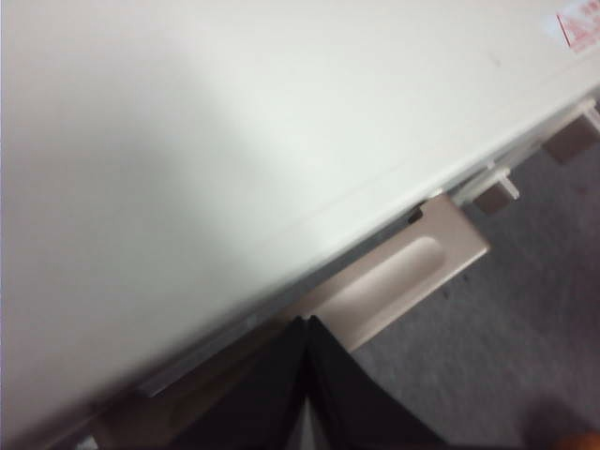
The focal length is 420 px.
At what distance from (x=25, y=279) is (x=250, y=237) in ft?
0.163

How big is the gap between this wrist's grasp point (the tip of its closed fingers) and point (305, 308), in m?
0.006

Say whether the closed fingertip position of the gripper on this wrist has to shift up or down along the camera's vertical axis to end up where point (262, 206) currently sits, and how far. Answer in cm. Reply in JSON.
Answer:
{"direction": "up", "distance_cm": 3.4}

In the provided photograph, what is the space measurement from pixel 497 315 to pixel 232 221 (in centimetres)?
30.6

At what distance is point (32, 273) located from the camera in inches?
3.70

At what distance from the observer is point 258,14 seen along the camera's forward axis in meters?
0.121

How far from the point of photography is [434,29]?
5.24 inches

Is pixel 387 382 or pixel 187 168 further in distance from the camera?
pixel 387 382

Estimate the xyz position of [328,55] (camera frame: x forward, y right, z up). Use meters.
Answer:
(0.122, 0.006, 0.049)

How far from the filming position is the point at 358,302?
0.430 ft

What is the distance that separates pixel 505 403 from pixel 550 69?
0.269 metres

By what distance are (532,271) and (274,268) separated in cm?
33.1

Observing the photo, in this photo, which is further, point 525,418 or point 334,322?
point 525,418

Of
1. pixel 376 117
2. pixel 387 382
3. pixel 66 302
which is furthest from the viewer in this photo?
pixel 387 382

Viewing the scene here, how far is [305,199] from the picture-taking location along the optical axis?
11.0 centimetres

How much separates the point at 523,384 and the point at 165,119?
1.096 feet

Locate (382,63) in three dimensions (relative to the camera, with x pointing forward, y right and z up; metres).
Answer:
(0.126, 0.022, 0.048)

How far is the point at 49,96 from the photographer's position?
103 millimetres

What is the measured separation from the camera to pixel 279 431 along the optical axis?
81 mm

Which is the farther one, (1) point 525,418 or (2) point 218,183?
(1) point 525,418

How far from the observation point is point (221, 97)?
0.112 m

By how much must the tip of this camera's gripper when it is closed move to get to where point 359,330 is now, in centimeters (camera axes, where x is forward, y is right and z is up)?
(0.4, 1.5, -0.2)

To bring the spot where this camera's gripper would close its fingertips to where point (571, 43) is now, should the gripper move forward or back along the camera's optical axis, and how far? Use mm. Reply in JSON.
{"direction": "forward", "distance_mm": 19}

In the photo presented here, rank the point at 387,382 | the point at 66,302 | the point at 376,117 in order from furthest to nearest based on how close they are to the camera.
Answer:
the point at 387,382
the point at 376,117
the point at 66,302

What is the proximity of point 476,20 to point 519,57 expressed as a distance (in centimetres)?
1.8

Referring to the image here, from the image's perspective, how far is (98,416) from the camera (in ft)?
0.342

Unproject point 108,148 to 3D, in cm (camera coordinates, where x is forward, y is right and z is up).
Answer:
(10.3, -4.8, 1.9)
